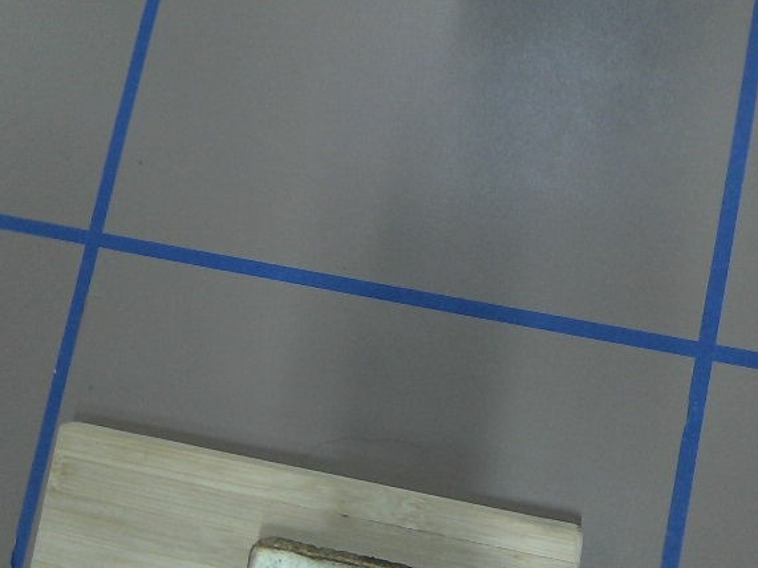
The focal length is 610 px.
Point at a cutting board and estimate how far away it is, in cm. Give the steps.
Position in the image: (151, 524)
Opposite edges: (39, 527), (576, 527)
Size in the image = 576 − 39 = 537 px
Actual size ≈ 33.2 cm
Depth = focal length × actual size ÷ size in the image = 610 × 33.2 ÷ 537 = 37.7 cm
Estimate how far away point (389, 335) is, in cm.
38.9
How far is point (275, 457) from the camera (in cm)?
39.1
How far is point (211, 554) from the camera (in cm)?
37.2
